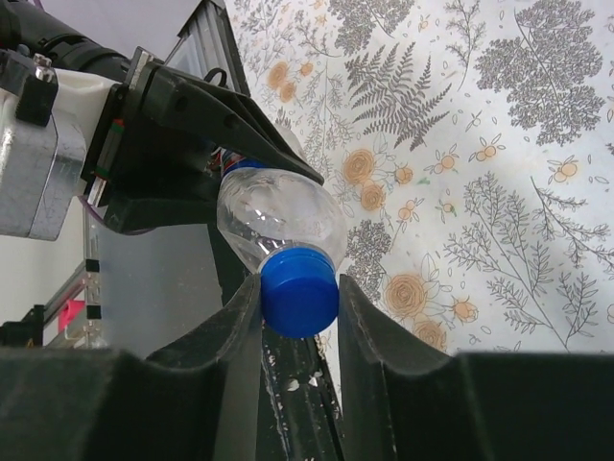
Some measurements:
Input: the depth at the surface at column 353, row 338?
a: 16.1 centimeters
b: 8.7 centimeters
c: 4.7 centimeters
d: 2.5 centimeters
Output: b: 8.7 centimeters
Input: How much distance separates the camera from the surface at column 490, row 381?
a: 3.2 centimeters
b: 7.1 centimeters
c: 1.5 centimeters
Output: a: 3.2 centimeters
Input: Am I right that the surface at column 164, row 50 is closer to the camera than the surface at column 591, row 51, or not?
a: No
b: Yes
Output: a: No
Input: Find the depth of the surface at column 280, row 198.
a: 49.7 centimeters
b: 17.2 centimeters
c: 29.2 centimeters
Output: b: 17.2 centimeters
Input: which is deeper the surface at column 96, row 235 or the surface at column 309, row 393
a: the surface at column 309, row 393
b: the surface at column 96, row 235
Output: b: the surface at column 96, row 235
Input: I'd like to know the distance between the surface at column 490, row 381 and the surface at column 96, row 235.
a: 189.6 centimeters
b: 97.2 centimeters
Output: b: 97.2 centimeters
